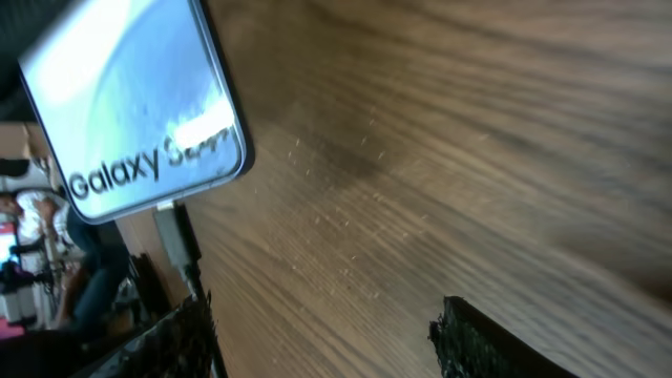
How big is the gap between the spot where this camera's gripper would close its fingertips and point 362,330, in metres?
0.10

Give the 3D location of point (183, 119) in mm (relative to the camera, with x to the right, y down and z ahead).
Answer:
(-41, -19, 92)

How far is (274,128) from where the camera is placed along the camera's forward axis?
22.8 centimetres

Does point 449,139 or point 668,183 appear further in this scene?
point 449,139

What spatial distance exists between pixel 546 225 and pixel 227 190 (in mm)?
235

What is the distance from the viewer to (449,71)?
13.6 centimetres

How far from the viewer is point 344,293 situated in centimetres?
19.1

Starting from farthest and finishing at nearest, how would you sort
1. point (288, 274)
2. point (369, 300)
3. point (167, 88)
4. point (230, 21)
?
point (230, 21) > point (288, 274) > point (369, 300) > point (167, 88)

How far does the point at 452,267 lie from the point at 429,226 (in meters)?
0.02

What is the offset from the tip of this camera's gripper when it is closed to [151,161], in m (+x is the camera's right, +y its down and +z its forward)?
(-0.053, -0.043, 0.004)

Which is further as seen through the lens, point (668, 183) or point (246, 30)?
point (246, 30)

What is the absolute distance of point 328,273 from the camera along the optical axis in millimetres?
200

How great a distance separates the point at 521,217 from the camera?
121 millimetres

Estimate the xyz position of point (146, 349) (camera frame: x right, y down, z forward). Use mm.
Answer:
(-34, 30, 62)

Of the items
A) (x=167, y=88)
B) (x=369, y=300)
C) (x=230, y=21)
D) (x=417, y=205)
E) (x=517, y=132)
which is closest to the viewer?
(x=167, y=88)

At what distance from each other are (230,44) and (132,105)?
189mm

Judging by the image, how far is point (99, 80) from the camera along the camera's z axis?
3.95 inches

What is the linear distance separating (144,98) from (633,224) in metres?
0.15

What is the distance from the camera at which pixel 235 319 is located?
0.965 ft

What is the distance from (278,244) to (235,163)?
0.15 meters

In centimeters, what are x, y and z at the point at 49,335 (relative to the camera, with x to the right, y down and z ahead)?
(-27.4, 14.3, 32.7)

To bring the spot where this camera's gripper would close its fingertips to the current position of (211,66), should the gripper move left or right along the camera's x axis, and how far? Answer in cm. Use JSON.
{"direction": "left", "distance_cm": 3.1}

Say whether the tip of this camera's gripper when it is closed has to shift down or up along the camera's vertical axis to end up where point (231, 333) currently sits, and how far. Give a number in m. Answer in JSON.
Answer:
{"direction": "down", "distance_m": 0.095}

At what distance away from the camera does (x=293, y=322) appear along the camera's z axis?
0.754ft

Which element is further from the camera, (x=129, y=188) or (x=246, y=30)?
(x=246, y=30)

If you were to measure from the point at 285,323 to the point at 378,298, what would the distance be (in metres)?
0.09

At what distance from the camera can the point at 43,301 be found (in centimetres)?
150.9
